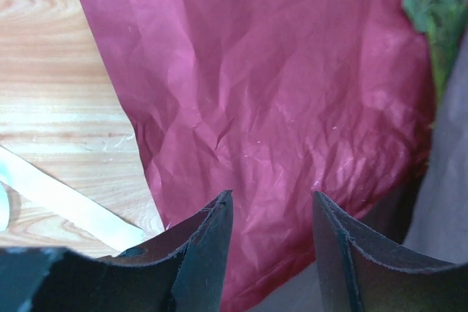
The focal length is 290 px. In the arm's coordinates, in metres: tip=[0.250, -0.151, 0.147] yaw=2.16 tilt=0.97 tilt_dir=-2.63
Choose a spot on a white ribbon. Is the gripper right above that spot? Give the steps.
White ribbon: at (8, 168)
Going straight down, the gripper lands at: (255, 191)
Error right in the image ≈ -0.222 m
Error up in the image ≈ 0.017 m
Image right, in the arm's axes = (cos(yaw), sin(yaw)) = (cos(2.16), sin(2.16)) = (-0.556, 0.831)
Image up, in the arm's axes = (-sin(yaw), cos(yaw)) = (-0.831, -0.556)
Move = error right × image right + error up × image up = -0.222 × (-0.556, 0.831) + 0.017 × (-0.831, -0.556) = (0.109, -0.194) m
New position = tip + move = (0.250, -0.151) + (0.109, -0.194) = (0.359, -0.345) m
Length of the move = √(0.109² + (-0.194)²) = 0.223 m
Lined up (within 0.02 m)? 0.223 ≥ 0.02, so no
